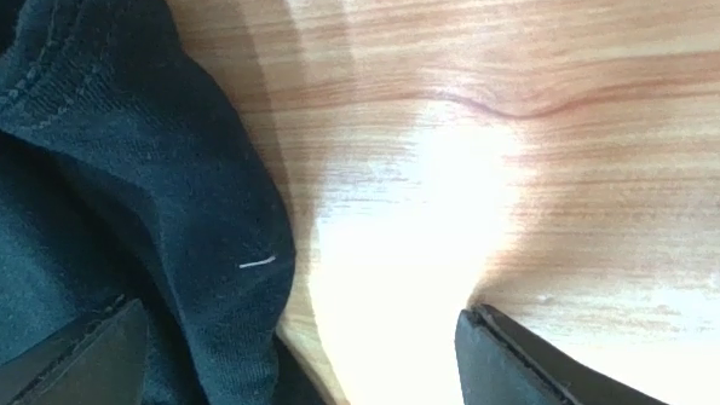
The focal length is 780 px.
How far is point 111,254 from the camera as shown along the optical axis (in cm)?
15.2

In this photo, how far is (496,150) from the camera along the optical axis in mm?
127

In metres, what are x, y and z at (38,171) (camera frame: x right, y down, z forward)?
(-0.061, -0.006, 0.145)

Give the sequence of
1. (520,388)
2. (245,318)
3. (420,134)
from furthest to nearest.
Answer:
(245,318)
(420,134)
(520,388)

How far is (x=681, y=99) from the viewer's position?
4.45 inches

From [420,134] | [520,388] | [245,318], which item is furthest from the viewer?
[245,318]

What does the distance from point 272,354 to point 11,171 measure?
6.3cm

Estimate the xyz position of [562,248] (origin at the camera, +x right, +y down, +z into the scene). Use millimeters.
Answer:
(34, 8, 134)

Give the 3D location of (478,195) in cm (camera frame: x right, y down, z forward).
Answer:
(2.0, -0.1, 13.3)

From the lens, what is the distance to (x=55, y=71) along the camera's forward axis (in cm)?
11.5

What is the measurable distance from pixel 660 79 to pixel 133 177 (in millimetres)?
83

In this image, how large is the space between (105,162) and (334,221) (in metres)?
0.04

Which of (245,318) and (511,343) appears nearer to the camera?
(511,343)

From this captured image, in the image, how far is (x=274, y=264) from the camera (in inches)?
5.74

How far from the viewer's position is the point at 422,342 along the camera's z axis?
159 mm

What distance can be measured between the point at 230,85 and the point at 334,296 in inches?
1.93

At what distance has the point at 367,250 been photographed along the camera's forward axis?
0.15 metres

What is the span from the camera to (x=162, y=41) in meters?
0.12

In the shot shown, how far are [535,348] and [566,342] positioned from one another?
35 mm

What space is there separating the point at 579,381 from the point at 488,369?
1.08 inches

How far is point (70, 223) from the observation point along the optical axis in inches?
5.81

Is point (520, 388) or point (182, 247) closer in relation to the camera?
point (520, 388)
